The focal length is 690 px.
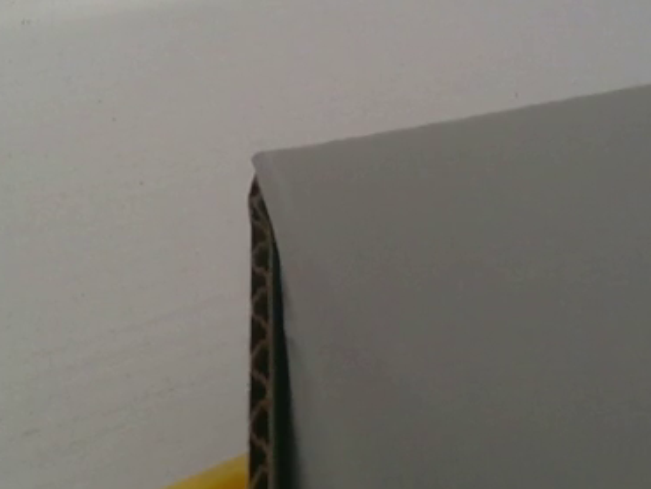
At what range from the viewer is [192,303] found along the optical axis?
0.142 metres

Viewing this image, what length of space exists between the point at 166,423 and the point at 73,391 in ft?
0.063

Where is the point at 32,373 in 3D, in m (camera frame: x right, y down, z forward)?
(-0.057, 0.025, 0.131)

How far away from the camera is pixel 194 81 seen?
0.155 metres

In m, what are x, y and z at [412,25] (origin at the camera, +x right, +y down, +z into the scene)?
(0.021, -0.054, 0.172)

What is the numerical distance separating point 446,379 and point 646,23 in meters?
0.148

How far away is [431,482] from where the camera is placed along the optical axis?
0.239ft

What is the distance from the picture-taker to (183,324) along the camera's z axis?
5.52 inches

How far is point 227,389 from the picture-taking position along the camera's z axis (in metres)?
0.139

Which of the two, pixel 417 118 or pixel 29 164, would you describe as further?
pixel 417 118

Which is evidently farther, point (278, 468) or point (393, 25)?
point (393, 25)

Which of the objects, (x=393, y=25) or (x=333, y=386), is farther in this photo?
(x=393, y=25)

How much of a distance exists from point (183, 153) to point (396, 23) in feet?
0.208

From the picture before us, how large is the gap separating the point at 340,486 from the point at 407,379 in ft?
0.054

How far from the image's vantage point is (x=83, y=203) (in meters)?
0.142

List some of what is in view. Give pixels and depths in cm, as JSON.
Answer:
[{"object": "card", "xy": [551, 343], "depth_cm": 9.0}]

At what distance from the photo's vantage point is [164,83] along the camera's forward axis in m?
0.153

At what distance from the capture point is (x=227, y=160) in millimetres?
152
